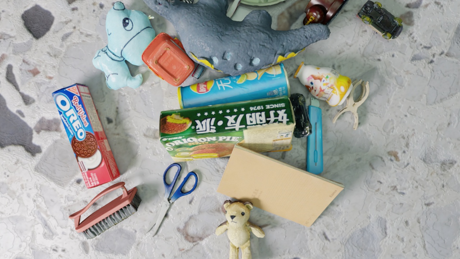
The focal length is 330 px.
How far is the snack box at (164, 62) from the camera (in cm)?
63.3
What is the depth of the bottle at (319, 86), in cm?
64.4
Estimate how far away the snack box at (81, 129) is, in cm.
67.5
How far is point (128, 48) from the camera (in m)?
0.638
